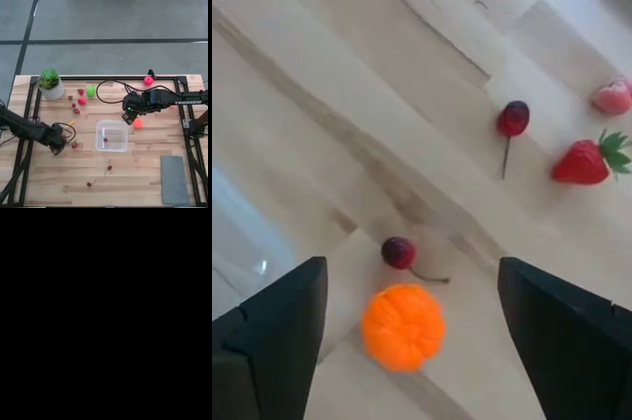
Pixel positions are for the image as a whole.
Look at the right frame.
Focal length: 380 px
Query: Compute the x-y correction (gripper frame, no approach) needed to point the gripper at the orange ball seen at [404, 327]. (in millimetres) Number only. Count right and down as positive.
Result: -1, 88
Query: From the wrist camera view, how far is the cherry seen at [398, 251] from the fingertips (millimetres)? Number only.
Result: 136
Query: What's the forward offset of the orange ball seen at [404, 327] from the fingertips along the tool axis (millimetres)? Number only.
Result: 90
